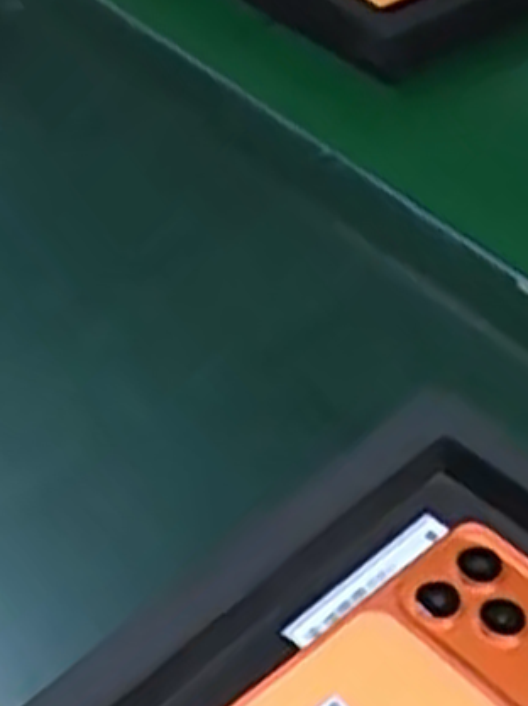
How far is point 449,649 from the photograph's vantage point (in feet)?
1.392

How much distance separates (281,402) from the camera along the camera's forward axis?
1.885ft

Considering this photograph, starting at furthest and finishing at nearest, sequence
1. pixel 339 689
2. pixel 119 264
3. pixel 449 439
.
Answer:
pixel 119 264 → pixel 449 439 → pixel 339 689

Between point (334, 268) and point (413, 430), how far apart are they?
17.6cm

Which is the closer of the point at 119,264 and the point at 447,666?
the point at 447,666

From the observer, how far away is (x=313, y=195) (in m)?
0.679

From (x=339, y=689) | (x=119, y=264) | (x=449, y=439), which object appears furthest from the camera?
(x=119, y=264)

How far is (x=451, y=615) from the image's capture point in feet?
1.418

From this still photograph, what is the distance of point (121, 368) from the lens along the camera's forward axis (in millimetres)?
596

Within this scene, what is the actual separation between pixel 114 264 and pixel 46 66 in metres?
0.217

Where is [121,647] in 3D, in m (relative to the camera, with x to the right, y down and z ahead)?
(-0.046, 0.094, 0.410)

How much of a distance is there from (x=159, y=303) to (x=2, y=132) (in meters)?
0.175

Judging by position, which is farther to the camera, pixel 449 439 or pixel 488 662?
pixel 449 439

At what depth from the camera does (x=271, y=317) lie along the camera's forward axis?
2.012 feet

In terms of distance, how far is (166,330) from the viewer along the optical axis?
0.611m

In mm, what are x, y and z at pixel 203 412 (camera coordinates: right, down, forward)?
(-27, 26, 574)

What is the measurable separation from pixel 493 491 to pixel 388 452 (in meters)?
0.048

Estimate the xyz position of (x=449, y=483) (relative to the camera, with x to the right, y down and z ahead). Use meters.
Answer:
(0.068, 0.048, 0.487)

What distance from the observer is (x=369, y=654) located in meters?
0.423

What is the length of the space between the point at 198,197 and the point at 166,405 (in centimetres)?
15.3

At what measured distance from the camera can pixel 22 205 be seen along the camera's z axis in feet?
2.235

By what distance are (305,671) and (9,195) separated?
0.362 m
